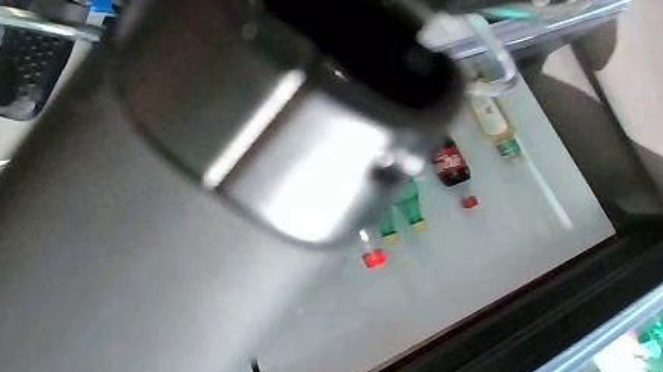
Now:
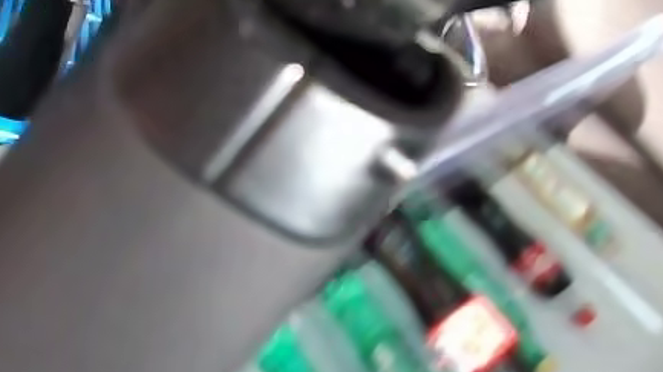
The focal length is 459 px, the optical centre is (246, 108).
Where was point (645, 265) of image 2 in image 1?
[541, 178]
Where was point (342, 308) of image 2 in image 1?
hidden
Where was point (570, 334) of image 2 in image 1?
[456, 212]
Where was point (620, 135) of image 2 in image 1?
[586, 72]
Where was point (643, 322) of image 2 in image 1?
[514, 220]
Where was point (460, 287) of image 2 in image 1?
hidden
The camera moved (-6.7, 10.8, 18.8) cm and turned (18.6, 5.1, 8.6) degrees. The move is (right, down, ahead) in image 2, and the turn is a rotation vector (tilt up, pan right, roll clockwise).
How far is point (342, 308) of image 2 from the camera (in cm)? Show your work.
Same point in image 1: hidden, so can't triangulate
Estimated depth ≈ 56.7 cm
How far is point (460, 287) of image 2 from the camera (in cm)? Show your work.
Same point in image 1: hidden, so can't triangulate
Estimated depth ≈ 38.3 cm
